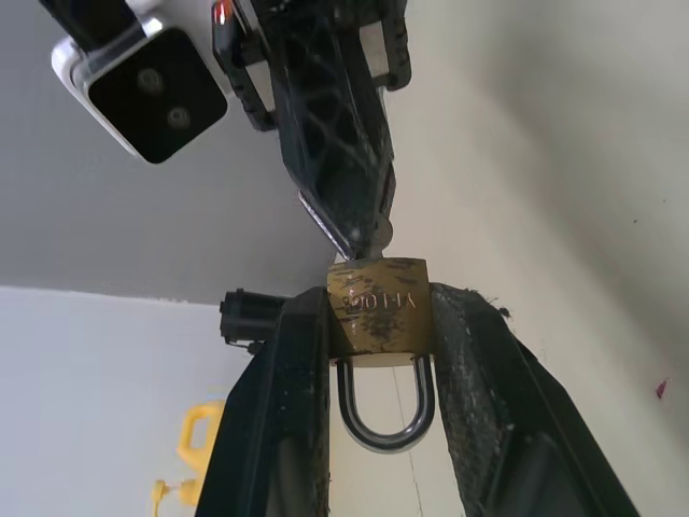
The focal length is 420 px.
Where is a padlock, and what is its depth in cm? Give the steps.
Position in the image: (383, 327)
Edges: (379, 258), (385, 451)
Apparent span = sqrt((385 - 379)^2 + (451 - 258)^2) = 193 px
Actual span ≈ 4.2 cm
Depth = focal length * actual span / apparent span = 420 * 4.2 / 193 = 9.1 cm
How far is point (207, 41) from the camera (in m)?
0.141
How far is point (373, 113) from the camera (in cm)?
10.4
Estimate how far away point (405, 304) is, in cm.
9.1
